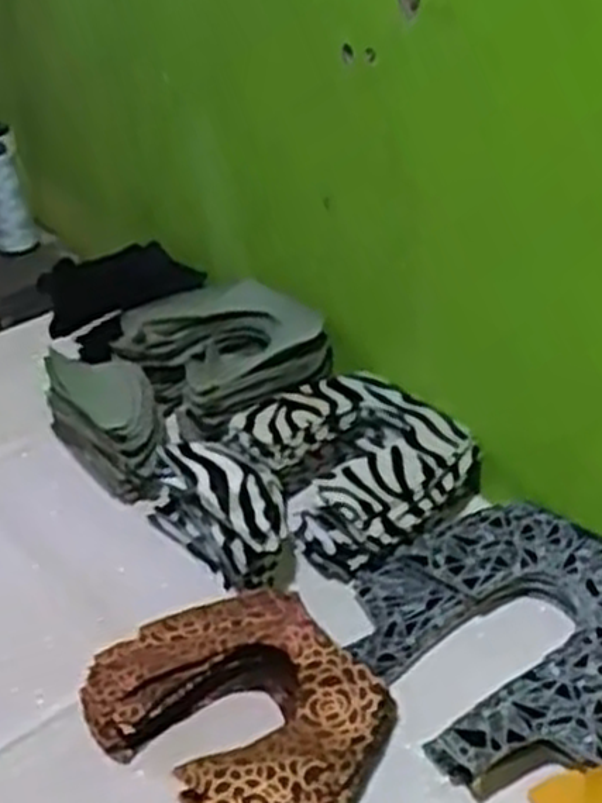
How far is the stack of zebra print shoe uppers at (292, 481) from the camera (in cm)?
77.8
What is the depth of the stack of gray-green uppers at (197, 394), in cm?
88.5
